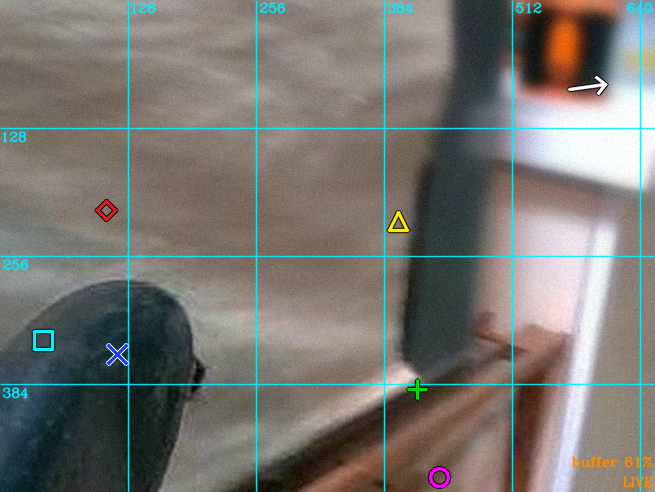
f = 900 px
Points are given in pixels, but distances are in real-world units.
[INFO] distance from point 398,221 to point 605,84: 36.2 centimeters
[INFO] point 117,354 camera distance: 8.1 centimeters
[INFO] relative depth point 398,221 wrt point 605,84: -27.4 centimeters
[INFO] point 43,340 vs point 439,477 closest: point 43,340
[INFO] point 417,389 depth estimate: 55.3 centimeters
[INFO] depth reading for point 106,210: 33.1 centimeters
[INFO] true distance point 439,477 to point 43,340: 61.3 centimeters
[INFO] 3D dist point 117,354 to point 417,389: 48.5 centimeters
